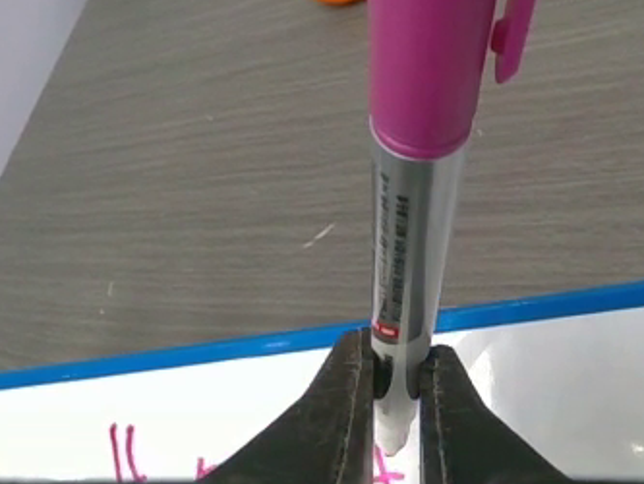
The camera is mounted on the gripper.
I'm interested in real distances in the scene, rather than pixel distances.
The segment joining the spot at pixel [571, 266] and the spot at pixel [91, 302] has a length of 0.356 m.
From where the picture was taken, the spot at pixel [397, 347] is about 0.124 m away.
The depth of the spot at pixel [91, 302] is 0.560 m.
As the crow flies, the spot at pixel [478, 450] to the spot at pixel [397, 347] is 0.038 m.
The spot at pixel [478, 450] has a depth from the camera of 0.087 m.
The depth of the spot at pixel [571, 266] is 0.340 m.
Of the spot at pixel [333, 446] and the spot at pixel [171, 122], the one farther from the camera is the spot at pixel [171, 122].
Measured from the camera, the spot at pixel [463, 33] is 0.071 m away.
